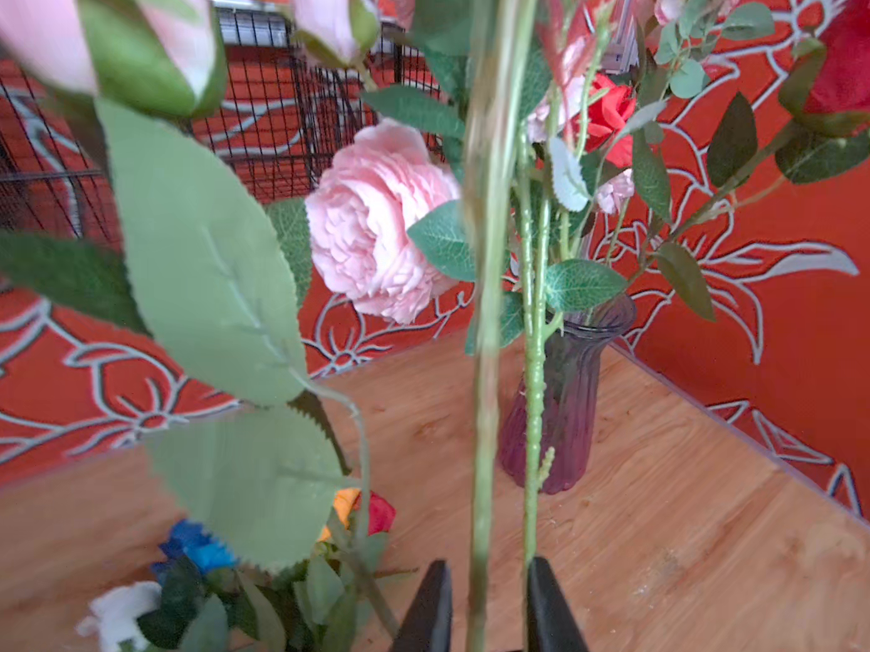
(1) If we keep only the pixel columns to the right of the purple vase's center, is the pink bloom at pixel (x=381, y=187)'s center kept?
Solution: no
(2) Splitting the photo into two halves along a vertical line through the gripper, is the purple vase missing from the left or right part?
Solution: left
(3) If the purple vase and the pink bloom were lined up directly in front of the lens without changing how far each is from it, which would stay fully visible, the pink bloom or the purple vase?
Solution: the pink bloom
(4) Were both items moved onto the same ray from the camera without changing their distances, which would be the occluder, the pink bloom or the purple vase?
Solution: the pink bloom
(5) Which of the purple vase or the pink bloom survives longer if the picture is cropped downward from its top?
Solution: the purple vase
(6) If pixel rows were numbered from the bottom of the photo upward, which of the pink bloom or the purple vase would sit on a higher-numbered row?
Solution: the pink bloom
